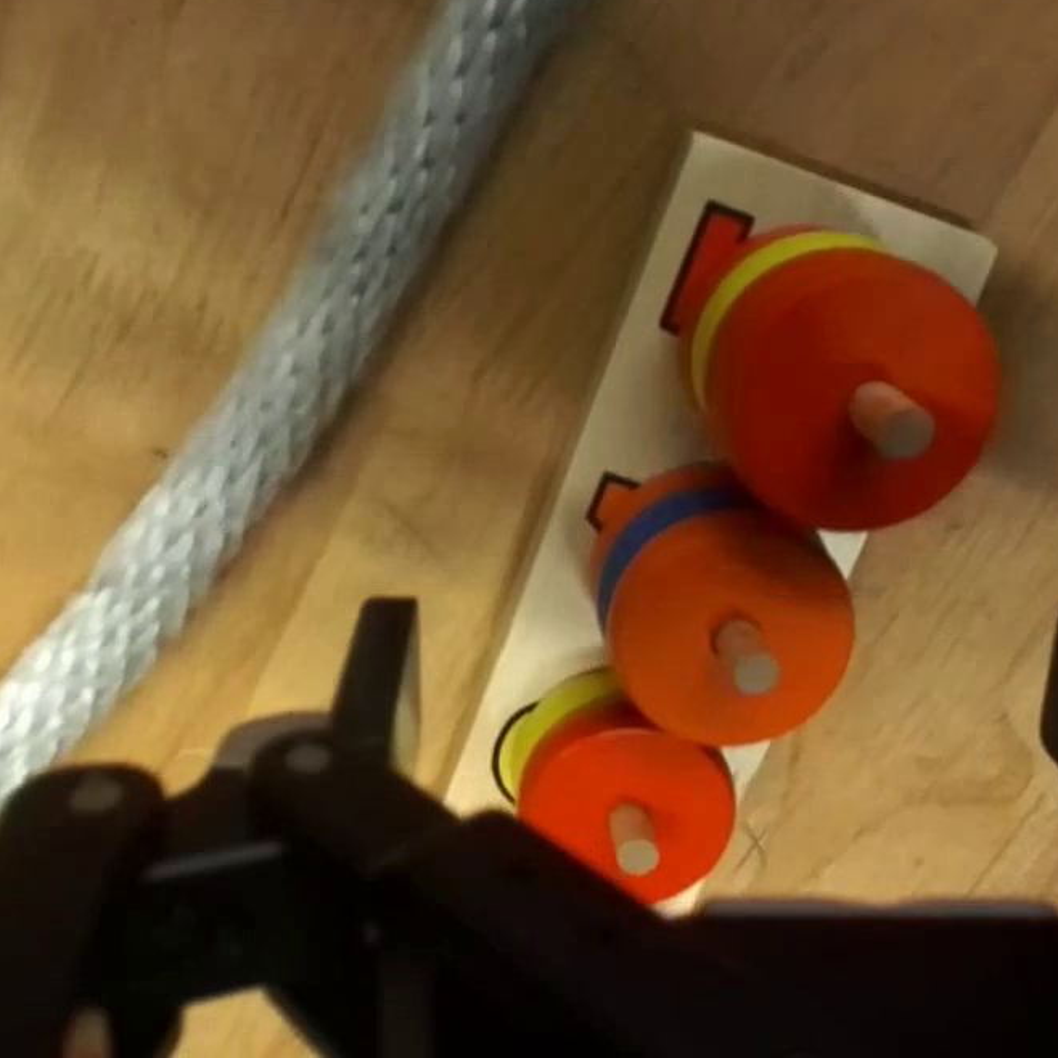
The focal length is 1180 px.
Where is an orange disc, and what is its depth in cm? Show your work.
Position in the image: (616, 770)
Edge pixels: (544, 739), (720, 854)
Size in the image = sqrt((720 - 544)**2 + (854 - 739)**2) = 210 px
True size ~ 3.6 cm
Distance from the camera = focal length * true size / size in the image = 1180 * 3.6 / 210 = 20.2 cm
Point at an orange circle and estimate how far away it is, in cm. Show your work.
Position in the image: (852, 315)
Edge pixels: (722, 325), (978, 453)
Size in the image = sqrt((978 - 722)**2 + (453 - 325)**2) = 286 px
True size ~ 3.8 cm
Distance from the camera = focal length * true size / size in the image = 1180 * 3.8 / 286 = 15.7 cm
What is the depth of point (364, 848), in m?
0.098
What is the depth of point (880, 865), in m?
0.244
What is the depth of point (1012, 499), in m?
0.217
